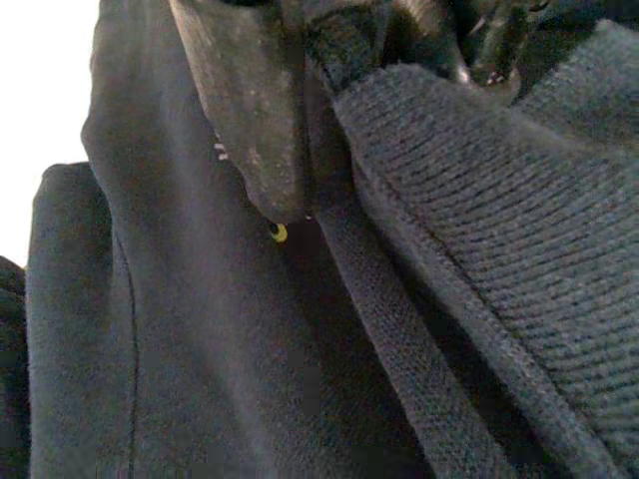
What's the depth to the spot at (532, 163)?
[A] 5.3 cm [B] 2.5 cm
A
The spot at (379, 304) is how far from the camera?
[A] 17.6 cm [B] 8.1 cm
B
Which is farther out, the spot at (386, 272) or the spot at (602, 374)?
[A] the spot at (602, 374) [B] the spot at (386, 272)
B
Camera-to-spot at (460, 201) range?
[A] 5.8 cm [B] 3.2 cm
A
how far apart the spot at (386, 272) and the spot at (532, 163)
[A] 0.4 cm [B] 1.8 cm [C] 3.5 cm [D] 0.9 cm
C
The spot at (440, 216) — depth?
[A] 3.3 cm [B] 6.2 cm
B
Estimate the true distance between the spot at (438, 215) and the spot at (602, 374).
[A] 5.6 cm [B] 3.0 cm [C] 10.2 cm
B
